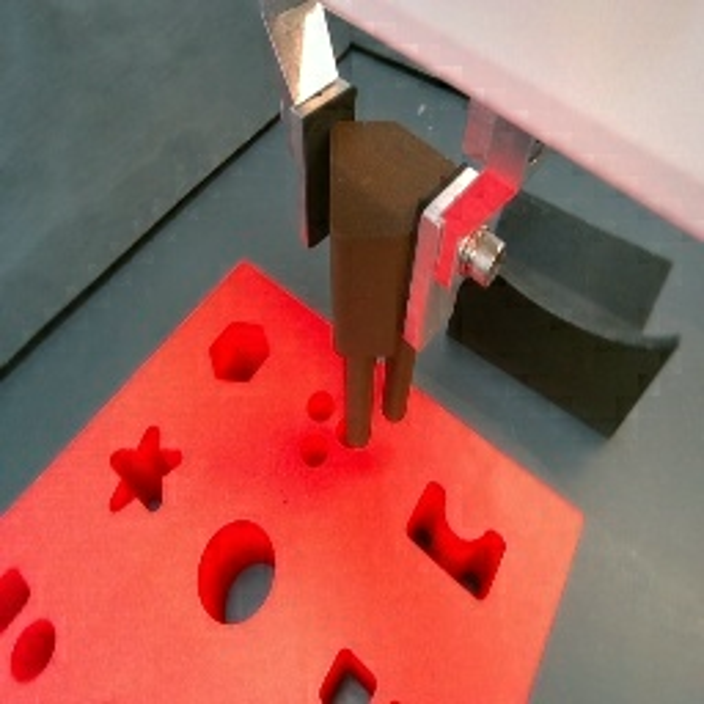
Please tell me the depth of point <567, 334> as seen from the camera. Answer in cm. Leave out the unit.
25.3
distance from point <103, 380> to point <185, 251>? Answer in cm. Leave out the unit.
10.7
does the camera sit more than 23 centimetres from point <103, 380>
Return a boolean.
True
Range to point <185, 251>? Answer in cm. Leave out the unit.
36.6
